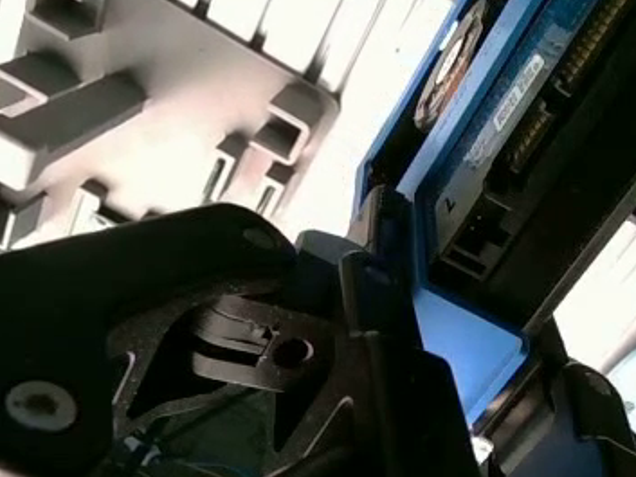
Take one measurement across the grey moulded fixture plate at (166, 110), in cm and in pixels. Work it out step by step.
Physical size ≈ 18.9 cm
Opposite edges: (10, 61), (272, 215)
Size in the image = √((272 − 10)² + (215 − 61)²) = 304 px
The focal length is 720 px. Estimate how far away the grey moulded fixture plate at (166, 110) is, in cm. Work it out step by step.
Depth = focal length × physical size ÷ size in the image = 720 × 18.9 ÷ 304 = 44.8 cm
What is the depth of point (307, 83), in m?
0.457
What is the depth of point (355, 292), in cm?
11.2
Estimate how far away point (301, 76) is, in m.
0.459
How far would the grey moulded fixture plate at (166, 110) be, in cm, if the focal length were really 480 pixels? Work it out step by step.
Depth = focal length × physical size ÷ size in the image = 480 × 18.9 ÷ 304 = 29.8 cm
